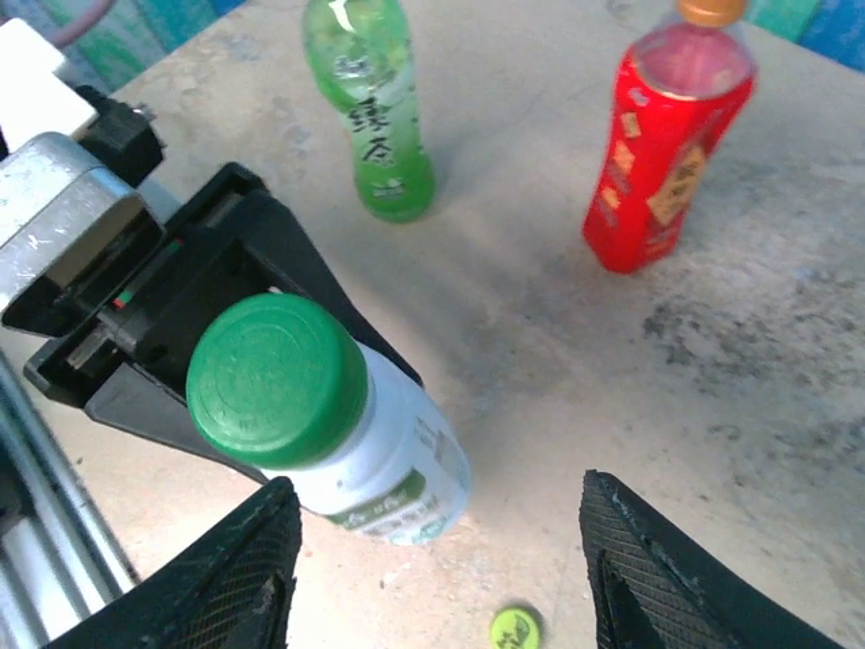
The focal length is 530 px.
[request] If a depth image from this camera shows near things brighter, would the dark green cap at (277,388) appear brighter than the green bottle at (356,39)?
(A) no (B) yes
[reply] B
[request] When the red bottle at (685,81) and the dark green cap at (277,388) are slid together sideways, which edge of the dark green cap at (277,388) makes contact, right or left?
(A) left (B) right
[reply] B
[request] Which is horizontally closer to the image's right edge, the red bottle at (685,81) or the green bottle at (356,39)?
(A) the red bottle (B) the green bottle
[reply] A
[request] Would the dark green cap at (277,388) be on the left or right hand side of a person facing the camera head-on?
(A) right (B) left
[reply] A
